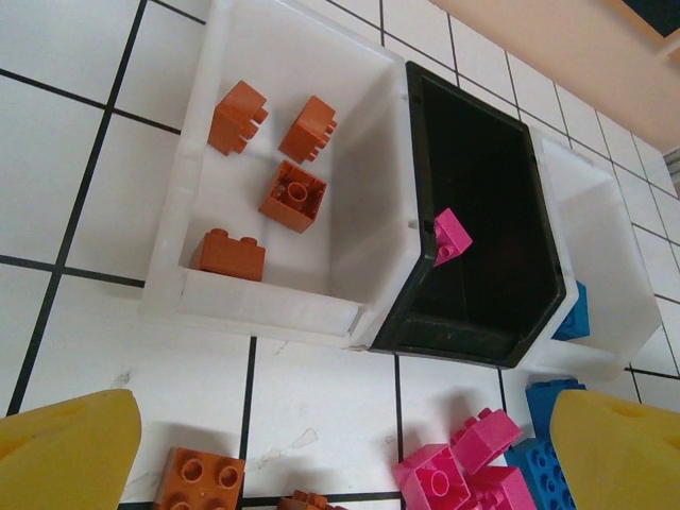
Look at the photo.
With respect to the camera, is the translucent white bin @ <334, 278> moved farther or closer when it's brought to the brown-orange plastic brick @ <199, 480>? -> Closer.
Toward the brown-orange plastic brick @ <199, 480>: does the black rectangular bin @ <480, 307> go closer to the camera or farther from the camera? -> Closer.
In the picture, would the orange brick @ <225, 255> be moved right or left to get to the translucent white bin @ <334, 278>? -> Right.
